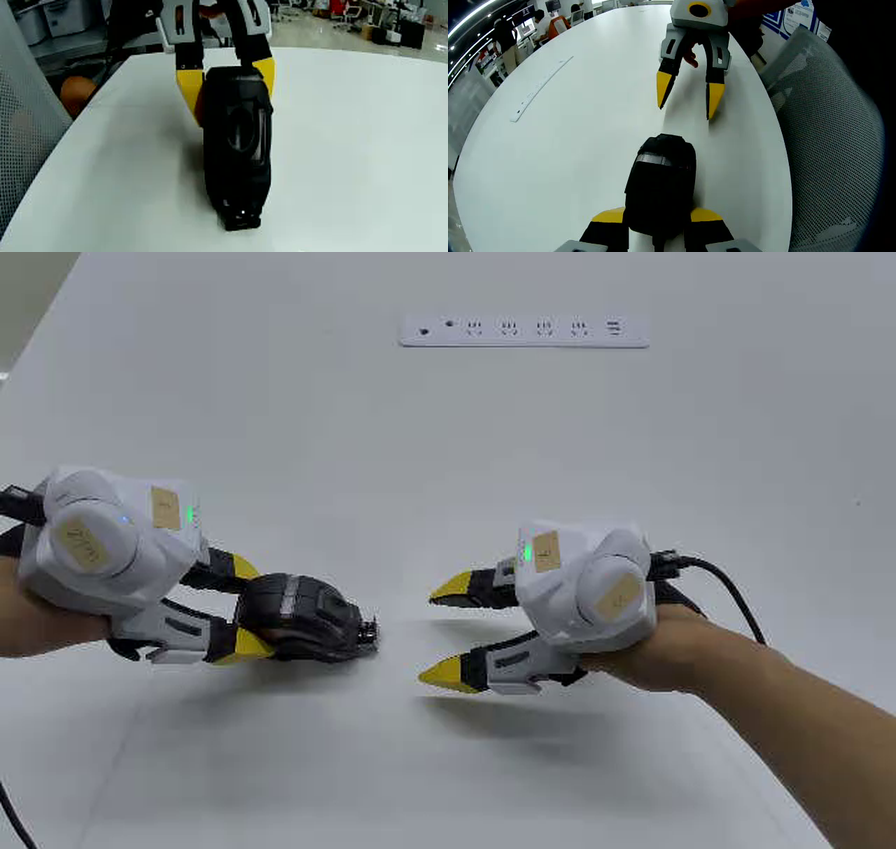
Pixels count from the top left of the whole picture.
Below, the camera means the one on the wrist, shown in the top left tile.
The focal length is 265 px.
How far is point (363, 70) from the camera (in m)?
0.452
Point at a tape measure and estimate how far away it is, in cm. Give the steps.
Pixel: (239, 150)
Edges: (237, 68), (237, 223)
Size in pixels = 223 - 68 = 155 px
Physical size ≈ 10.5 cm
Depth = focal length · physical size / size in pixels = 265 · 10.5 / 155 = 18.0 cm
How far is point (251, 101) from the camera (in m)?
0.165
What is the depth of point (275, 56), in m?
0.490
